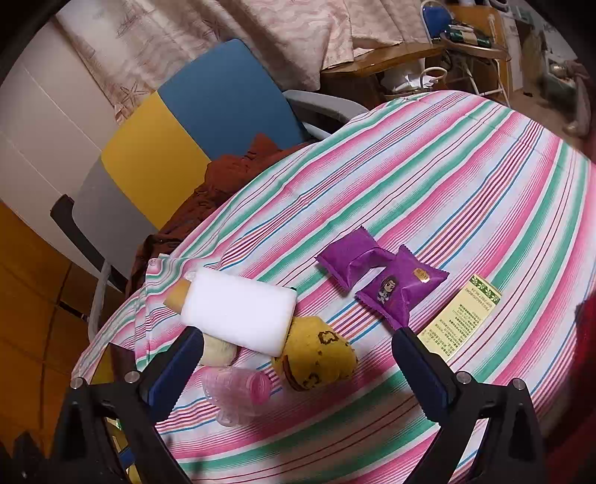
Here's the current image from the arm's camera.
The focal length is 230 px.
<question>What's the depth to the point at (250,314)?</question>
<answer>Estimated at 17.7 centimetres.</answer>
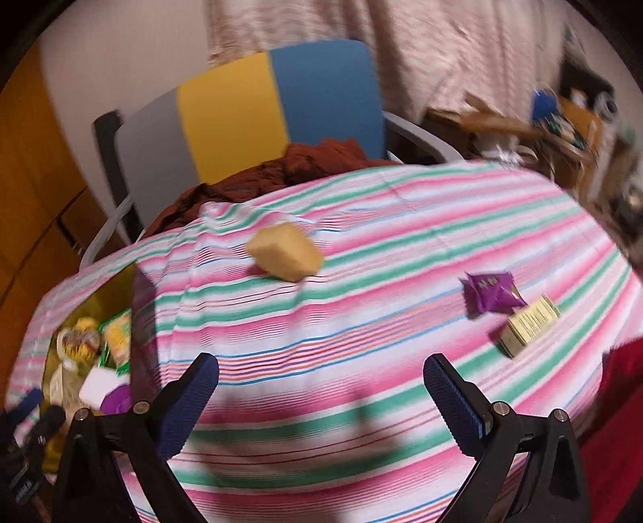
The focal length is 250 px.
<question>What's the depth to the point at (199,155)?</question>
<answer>Estimated at 77.3 centimetres.</answer>
